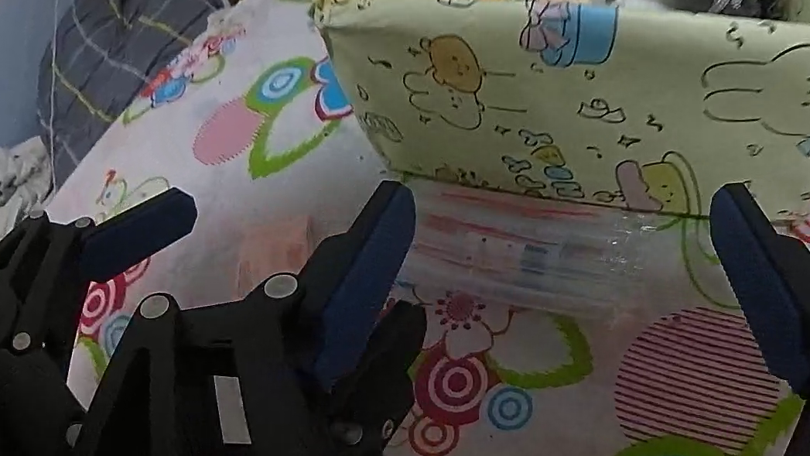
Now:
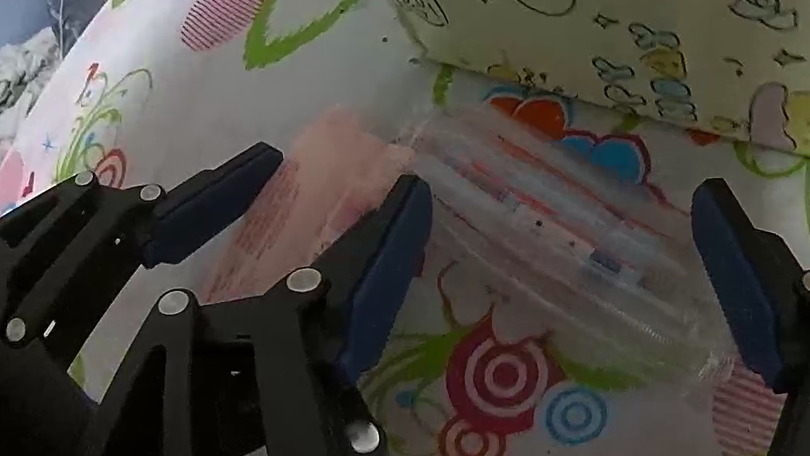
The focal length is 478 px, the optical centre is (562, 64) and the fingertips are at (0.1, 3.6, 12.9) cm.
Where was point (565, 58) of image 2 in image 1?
[483, 159]
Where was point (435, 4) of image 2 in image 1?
[393, 126]
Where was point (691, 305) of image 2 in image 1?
[587, 321]
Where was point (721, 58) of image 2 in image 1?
[584, 147]
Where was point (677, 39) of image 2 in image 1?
[550, 137]
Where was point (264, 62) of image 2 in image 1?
[266, 173]
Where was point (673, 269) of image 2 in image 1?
[574, 300]
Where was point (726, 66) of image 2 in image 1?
[589, 152]
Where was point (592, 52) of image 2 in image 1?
[500, 152]
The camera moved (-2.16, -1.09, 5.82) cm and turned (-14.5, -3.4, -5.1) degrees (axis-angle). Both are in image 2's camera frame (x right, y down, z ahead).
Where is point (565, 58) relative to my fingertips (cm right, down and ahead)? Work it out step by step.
Match in image 1: (483, 159)
Lens distortion: small
Corrected for the turn = (483, 159) rotated by (14.5, 3.4, 5.1) degrees = (510, 31)
Disparity in x = 510 - 565 = -55 px
Pixels from centre = 510 - 562 = -52 px
Depth = (focal length × move right - pixels from centre × move ahead) / disparity = (478 × (-2.16) - (-52) × 5.82) / (-55) = (-1032.48 - (-302.64)) / (-55) = -729.84 / (-55) = 13.3 cm
Right of the camera = (x - centre x) × depth / focal length = (565 - 562) × 13.3 / 478 = 0.1 cm
Down from the camera = (y - centre y) × depth / focal length = (58 - 64) × 13.3 / 478 = -0.2 cm
From the fingertips = (right, down, depth) - fingertips = (0.1, -0.2, 13.3) - (0.1, 3.6, 12.9) = (0.0, -3.8, 0.4) cm
Between the fingers? no
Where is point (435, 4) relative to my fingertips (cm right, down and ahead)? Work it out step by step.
Match in image 1: (393, 126)
Lens distortion: too large to triangulate
Depth by eye ≈ 12.7 cm
Right of the camera = (x - centre x) × depth / focal length = (435 - 562) × 12.7 / 478 = -3.4 cm
Down from the camera = (y - centre y) × depth / focal length = (4 - 64) × 12.7 / 478 = -1.6 cm
From the fingertips = (right, down, depth) - fingertips = (-3.4, -1.6, 12.7) - (0.1, 3.6, 12.9) = (-3.5, -5.2, -0.2) cm
Between the fingers? no
